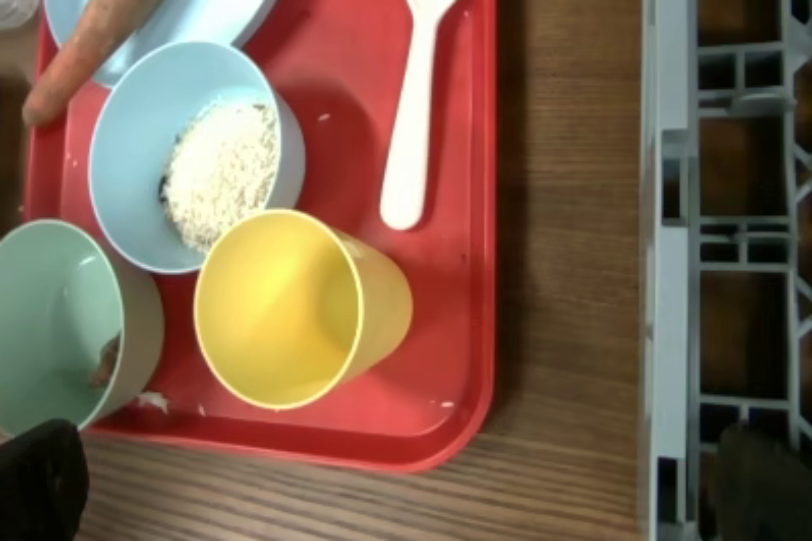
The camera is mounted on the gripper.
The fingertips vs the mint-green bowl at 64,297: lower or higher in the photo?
In the photo, the fingertips appear lower than the mint-green bowl at 64,297.

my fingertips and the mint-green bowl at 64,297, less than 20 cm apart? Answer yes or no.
No

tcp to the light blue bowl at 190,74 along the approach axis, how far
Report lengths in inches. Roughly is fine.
Looks like 11 in.

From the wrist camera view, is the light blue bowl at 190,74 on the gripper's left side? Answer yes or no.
Yes

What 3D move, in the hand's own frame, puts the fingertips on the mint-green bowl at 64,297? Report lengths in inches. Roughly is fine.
Go 8 in left, 6 in down and 11 in forward.

